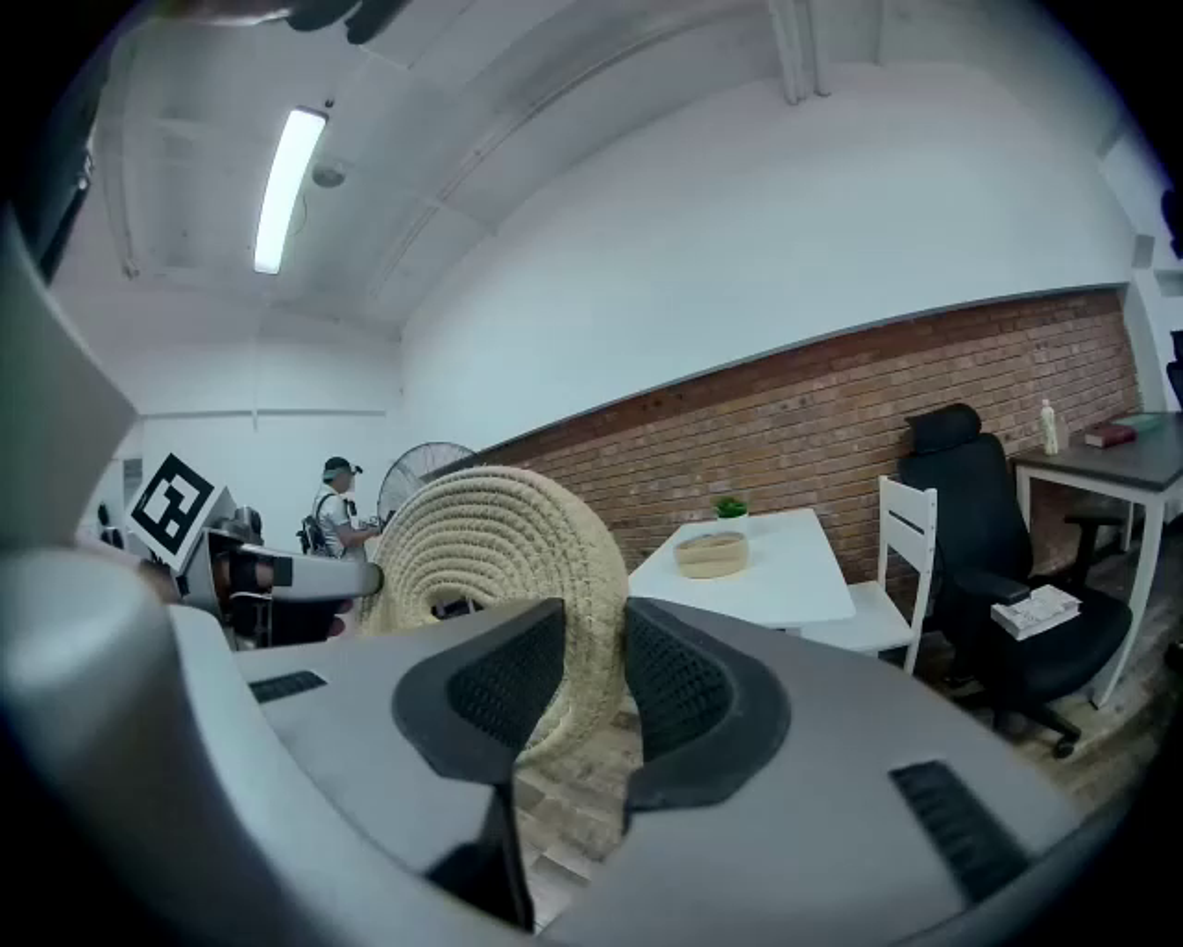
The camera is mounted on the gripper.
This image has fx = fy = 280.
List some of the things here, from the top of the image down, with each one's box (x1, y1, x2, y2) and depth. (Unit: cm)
1. green potted plant: [713, 496, 749, 535], 91.9 cm
2. beige oval basket: [675, 533, 749, 579], 72.3 cm

